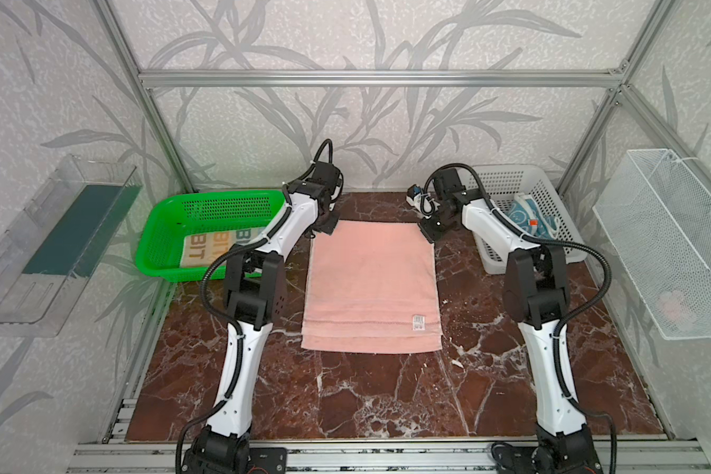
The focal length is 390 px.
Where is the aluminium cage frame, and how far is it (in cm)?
(151, 81), 95.5 cm
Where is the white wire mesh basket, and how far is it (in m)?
(692, 284), 0.776 m
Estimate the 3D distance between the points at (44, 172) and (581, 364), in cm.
117.5
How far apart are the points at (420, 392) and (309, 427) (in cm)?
24.7
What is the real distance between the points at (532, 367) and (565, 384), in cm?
5.5
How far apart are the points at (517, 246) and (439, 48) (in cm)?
54.6
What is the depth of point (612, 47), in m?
0.935
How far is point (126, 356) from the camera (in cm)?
94.6
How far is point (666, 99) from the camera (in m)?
0.869
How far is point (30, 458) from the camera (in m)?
0.677
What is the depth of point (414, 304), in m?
0.981
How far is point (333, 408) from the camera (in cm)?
83.0
